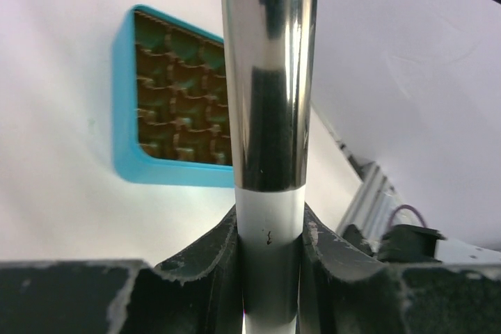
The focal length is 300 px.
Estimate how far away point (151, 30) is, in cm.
33.3
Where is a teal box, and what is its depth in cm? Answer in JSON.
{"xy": [171, 120], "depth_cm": 32.2}
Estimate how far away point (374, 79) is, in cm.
58.8
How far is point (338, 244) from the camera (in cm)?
9.0
